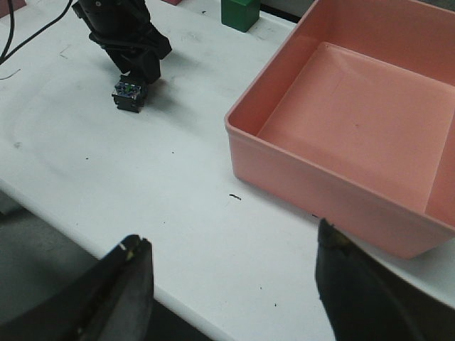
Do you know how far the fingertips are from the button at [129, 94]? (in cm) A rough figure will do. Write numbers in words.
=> Thirty-nine centimetres.
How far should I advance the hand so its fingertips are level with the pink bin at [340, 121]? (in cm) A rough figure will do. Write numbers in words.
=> Thirty-seven centimetres.
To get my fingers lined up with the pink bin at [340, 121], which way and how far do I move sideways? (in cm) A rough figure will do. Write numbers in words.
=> Right by fifteen centimetres.
